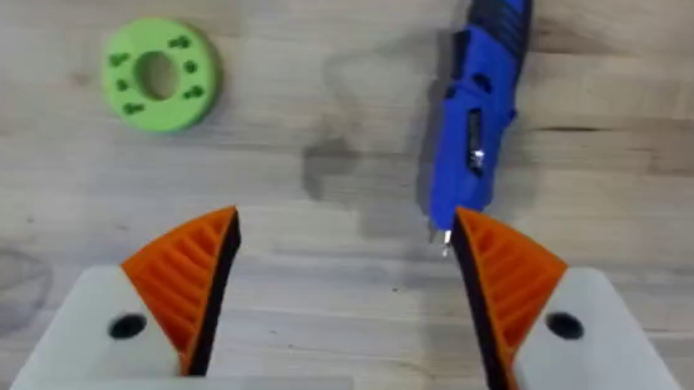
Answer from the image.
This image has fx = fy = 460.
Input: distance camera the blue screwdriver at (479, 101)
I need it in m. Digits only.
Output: 0.349
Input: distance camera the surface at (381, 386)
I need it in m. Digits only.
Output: 0.446
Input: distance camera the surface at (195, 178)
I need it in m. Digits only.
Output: 0.409
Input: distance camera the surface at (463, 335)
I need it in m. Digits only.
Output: 0.433
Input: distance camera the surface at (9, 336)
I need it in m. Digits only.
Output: 0.445
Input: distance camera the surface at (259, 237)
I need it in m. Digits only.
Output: 0.419
